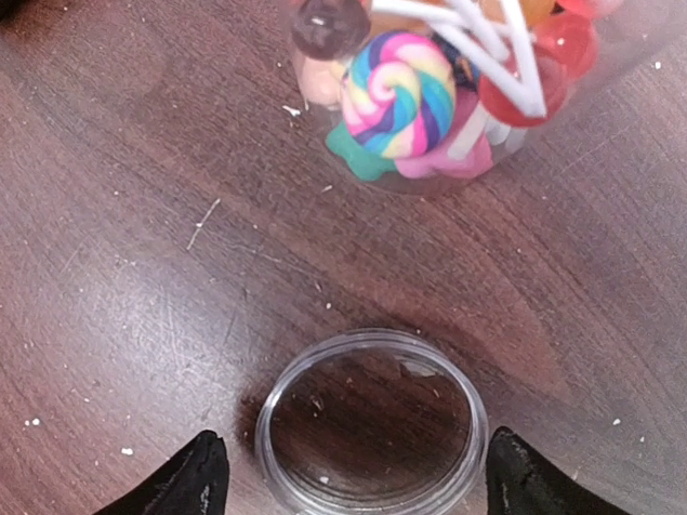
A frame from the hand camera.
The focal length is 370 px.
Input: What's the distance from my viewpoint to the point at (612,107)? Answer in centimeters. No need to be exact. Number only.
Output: 11
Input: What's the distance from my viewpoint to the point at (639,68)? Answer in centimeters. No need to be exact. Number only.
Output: 11
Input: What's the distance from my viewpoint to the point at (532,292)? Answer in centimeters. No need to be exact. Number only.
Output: 10
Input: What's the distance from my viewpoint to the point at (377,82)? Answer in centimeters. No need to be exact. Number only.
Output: 6
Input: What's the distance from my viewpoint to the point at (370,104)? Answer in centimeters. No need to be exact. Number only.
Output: 7
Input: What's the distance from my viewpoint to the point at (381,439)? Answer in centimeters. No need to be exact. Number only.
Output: 10
